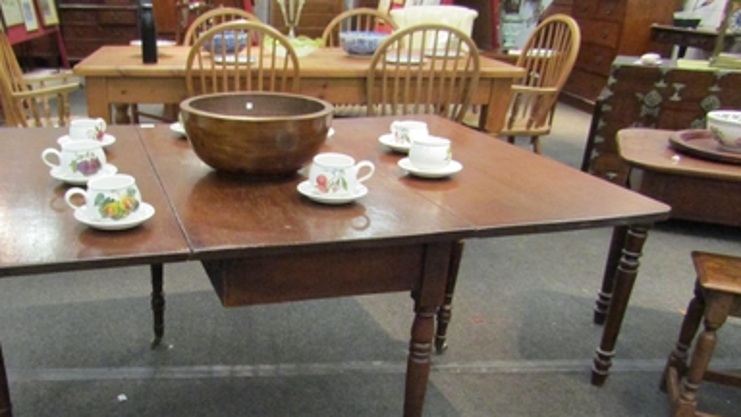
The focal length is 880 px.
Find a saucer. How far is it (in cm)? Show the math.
Location: (116, 224)
Endpoints: (78, 221), (153, 215)
Size in the image = √((153 − 78)² + (221 − 215)²) = 75 px
Actual size ≈ 14.0 cm
Distance from the camera = focal length × actual size ÷ size in the image = 880 × 14.0 ÷ 75 = 164.3 cm
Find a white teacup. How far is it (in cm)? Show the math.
Location: (107, 197)
Endpoints: (66, 199), (139, 195)
Size in the image = √((139 − 66)² + (199 − 195)²) = 73 px
Actual size ≈ 13.3 cm
Distance from the camera = focal length × actual size ÷ size in the image = 880 × 13.3 ÷ 73 = 160.3 cm
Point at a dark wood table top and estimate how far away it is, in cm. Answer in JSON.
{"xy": [240, 211], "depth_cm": 168.1}
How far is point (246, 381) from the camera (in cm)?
241.3
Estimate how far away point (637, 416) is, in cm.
228.5
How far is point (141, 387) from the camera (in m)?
2.39
